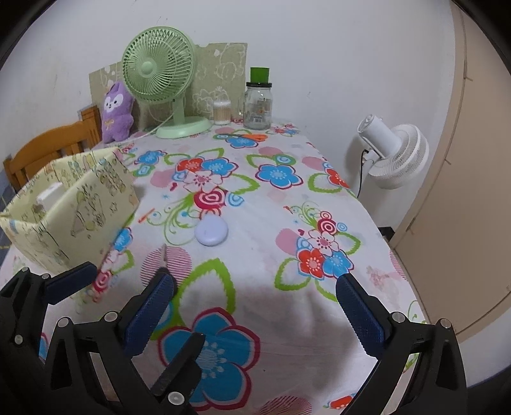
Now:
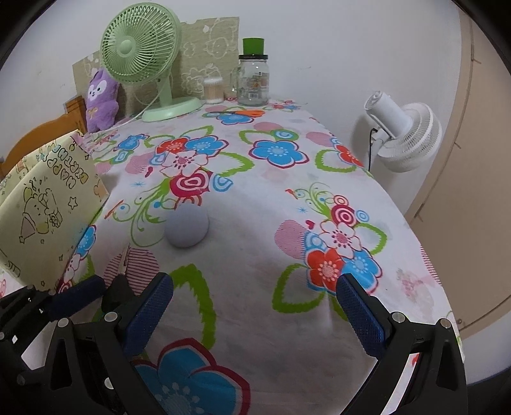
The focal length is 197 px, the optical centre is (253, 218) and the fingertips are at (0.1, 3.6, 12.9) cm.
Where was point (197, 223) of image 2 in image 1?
[219, 229]
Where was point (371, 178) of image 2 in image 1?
[354, 198]
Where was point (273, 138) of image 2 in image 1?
[274, 162]
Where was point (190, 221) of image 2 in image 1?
[213, 227]
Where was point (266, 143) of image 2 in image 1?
[269, 167]
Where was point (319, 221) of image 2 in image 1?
[308, 230]
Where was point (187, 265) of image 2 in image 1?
[213, 258]
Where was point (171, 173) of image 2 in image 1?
[193, 189]
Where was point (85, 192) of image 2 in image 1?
[123, 200]
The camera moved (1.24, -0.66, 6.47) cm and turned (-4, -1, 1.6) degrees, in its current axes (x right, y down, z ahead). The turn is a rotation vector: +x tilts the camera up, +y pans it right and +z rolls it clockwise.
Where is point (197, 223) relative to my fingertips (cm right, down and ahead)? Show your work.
Match in image 1: (219, 229)
Lens distortion: small
With the camera's turn undone = (219, 229) rotated by (4, 1, -1.6) degrees = (223, 216)
Parallax in x = 223 - 197 = 26 px
Pixels from centre = 223 - 253 = -30 px
Depth = (focal length × move right - pixels from centre × move ahead) / parallax = (197 × 1.24 - (-30) × 6.47) / 26 = (244.28 - (-194.1)) / 26 = 438.38 / 26 = 16.9 cm
Right of the camera = (x - centre x) × depth / focal length = (197 - 253) × 16.9 / 197 = -4.8 cm
Down from the camera = (y - centre y) × depth / focal length = (223 - 218) × 16.9 / 197 = 0.4 cm
Offset = (right, down, depth) - fingertips = (-4.8, 0.4, 16.9) - (0.1, 3.6, 12.9) = (-4.9, -3.2, 4.0) cm
Between the fingers? no
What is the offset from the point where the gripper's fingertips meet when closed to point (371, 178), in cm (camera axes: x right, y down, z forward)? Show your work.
Match in image 1: (354, 198)
Lens distortion: too large to triangulate
Estimated depth ≈ 22.6 cm
Right of the camera ≈ 15.8 cm
Down from the camera ≈ -5.4 cm
Offset = (right, down, depth) - fingertips = (15.8, -5.4, 22.6) - (0.1, 3.6, 12.9) = (15.7, -9.0, 9.7) cm
Between the fingers? no
